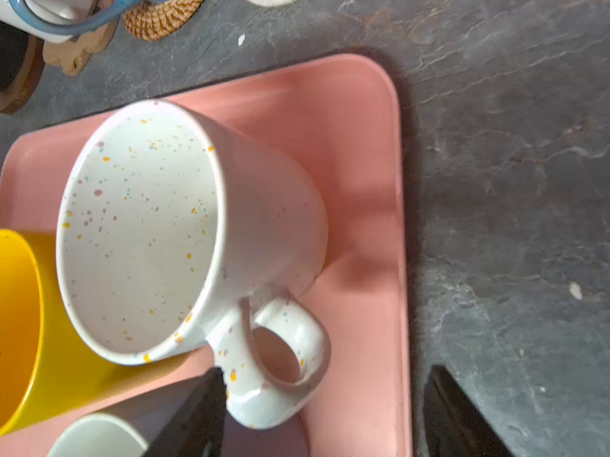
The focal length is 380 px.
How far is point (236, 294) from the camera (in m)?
0.13
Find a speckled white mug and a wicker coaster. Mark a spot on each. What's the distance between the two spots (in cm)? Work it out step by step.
Speckled white mug: at (190, 239), depth ≈ 21.5 cm
Wicker coaster: at (153, 21), depth ≈ 30.0 cm
Offset in the image plane ≈ 16.1 cm
Depth offset = 30.0 - 21.5 = 8.5 cm
Straight-line distance = √(offset in the image plane² + depth offset²) = √(16.1² + 8.5²) = 18.2 cm
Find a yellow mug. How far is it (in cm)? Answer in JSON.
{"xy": [12, 366], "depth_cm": 18.8}
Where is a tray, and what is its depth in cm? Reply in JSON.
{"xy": [320, 109], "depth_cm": 21.8}
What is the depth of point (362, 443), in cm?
17.8
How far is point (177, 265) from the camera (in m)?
0.20
